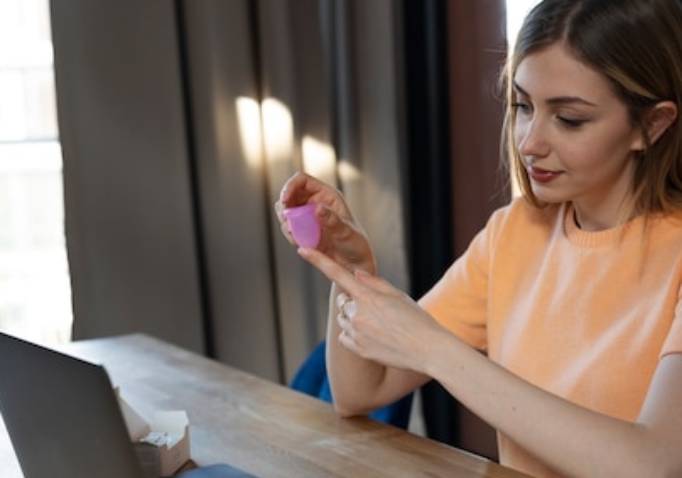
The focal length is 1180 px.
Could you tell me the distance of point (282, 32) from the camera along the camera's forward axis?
119 inches

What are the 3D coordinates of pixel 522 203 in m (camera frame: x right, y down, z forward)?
(0.27, -0.05, 1.78)

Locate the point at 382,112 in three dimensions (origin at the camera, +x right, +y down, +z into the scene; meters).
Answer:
(0.11, -0.34, 3.15)

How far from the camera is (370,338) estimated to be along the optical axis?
1432 mm

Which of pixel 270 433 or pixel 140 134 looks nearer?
pixel 270 433

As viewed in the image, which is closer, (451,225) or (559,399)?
(559,399)

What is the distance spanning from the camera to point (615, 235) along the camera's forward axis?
1.60m

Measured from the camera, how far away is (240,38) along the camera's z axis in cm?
300

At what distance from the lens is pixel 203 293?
306cm

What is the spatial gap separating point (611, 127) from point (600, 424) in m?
0.44

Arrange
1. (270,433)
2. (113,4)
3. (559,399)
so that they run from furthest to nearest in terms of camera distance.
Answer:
(113,4) > (270,433) > (559,399)

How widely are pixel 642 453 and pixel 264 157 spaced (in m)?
1.93

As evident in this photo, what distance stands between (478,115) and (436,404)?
0.82 metres

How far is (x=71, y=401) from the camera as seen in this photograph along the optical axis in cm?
111

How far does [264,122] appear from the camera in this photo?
120 inches

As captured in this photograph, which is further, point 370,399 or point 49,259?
point 49,259

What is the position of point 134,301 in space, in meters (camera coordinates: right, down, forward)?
(-0.52, 0.16, 2.97)

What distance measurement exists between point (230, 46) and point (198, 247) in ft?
1.68

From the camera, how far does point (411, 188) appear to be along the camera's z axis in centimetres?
332

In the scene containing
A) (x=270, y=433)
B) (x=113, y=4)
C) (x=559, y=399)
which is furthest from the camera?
(x=113, y=4)

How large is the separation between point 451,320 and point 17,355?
0.78 meters

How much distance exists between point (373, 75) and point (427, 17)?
25 centimetres

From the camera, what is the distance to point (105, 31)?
113 inches
